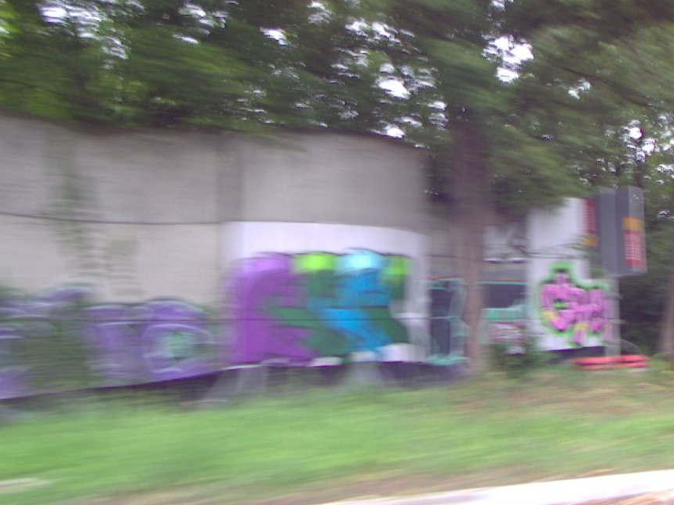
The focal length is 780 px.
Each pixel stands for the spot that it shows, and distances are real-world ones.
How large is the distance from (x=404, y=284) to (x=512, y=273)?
22.7 feet

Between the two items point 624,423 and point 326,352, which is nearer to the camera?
point 624,423

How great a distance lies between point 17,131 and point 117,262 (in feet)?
7.65

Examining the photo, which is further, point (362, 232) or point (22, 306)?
point (362, 232)

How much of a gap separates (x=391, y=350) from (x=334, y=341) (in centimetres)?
119

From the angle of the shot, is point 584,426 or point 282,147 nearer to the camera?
point 584,426

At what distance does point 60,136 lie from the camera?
40.7 ft

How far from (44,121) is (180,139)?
2.02m

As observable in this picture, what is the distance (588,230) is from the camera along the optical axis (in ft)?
50.0

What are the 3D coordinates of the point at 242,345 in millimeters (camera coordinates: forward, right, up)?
(12409, -1491, -1432)

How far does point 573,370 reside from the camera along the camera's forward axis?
13138 millimetres

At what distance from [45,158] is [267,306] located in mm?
3990

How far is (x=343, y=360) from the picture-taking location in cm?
1260

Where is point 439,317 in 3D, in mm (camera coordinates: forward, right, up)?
(19173, 2546, -1574)

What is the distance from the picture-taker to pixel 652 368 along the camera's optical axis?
1458cm

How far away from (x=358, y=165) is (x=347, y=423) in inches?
252

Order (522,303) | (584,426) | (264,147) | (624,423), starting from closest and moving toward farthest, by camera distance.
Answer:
(584,426) < (624,423) < (264,147) < (522,303)

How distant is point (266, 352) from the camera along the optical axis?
12333mm

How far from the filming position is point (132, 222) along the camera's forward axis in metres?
12.8

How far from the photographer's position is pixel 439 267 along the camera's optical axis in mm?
19346

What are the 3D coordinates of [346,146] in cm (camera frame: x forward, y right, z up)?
(1284, 16, 165)

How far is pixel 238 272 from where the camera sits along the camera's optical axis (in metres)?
12.5

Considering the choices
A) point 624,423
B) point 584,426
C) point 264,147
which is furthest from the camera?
point 264,147
